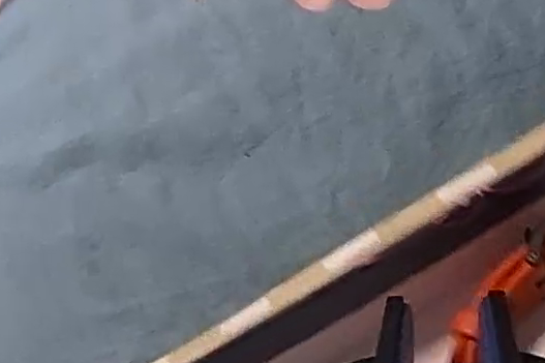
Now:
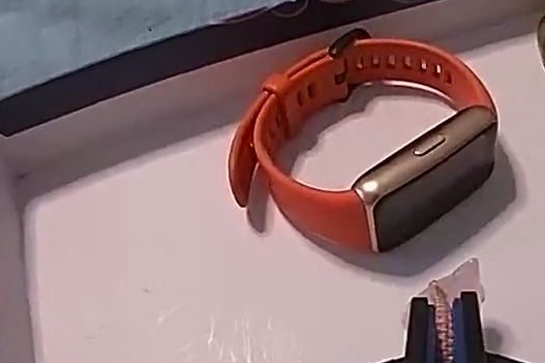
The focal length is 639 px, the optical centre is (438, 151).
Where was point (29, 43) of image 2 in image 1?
[112, 202]
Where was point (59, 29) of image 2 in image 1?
[141, 178]
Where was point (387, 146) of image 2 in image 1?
out of view
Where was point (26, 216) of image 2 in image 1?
out of view
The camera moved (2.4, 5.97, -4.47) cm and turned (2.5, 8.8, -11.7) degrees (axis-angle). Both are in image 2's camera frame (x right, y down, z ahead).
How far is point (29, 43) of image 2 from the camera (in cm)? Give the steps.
In image 1: (112, 202)
Lens distortion: too large to triangulate
Estimated depth ≈ 30.2 cm
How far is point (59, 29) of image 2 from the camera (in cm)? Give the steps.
In image 1: (141, 178)
Lens distortion: too large to triangulate
Estimated depth ≈ 31.1 cm
